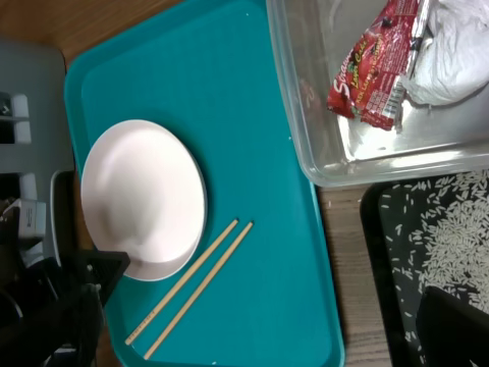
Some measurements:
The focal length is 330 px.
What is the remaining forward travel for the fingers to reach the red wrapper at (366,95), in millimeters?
About 206 millimeters.
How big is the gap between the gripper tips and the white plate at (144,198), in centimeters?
Around 34.0 centimeters, I'd say.
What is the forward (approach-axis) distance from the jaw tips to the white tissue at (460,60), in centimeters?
16.9 centimeters.
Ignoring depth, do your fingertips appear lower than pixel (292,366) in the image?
No.
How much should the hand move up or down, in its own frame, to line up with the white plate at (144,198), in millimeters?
You'd move 115 millimeters down.
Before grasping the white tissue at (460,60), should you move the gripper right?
yes
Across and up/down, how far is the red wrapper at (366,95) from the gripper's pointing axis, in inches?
It's 3.5 inches right and 0.9 inches up.
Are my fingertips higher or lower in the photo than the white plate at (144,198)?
In the photo, the fingertips appear lower than the white plate at (144,198).
